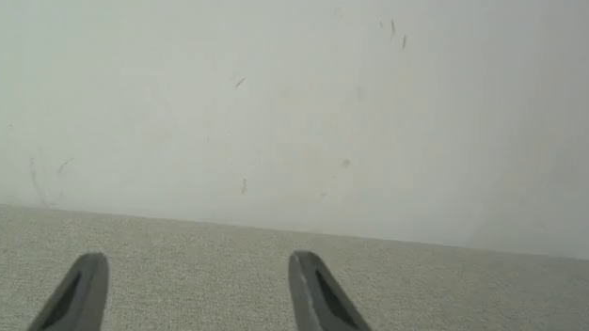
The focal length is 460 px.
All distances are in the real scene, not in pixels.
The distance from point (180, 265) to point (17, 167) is 31 centimetres.
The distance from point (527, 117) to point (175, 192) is 45 centimetres.
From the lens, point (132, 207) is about 57 centimetres away.
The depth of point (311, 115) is 57 centimetres.
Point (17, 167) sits 52 centimetres from the camera.
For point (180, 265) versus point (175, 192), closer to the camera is point (180, 265).
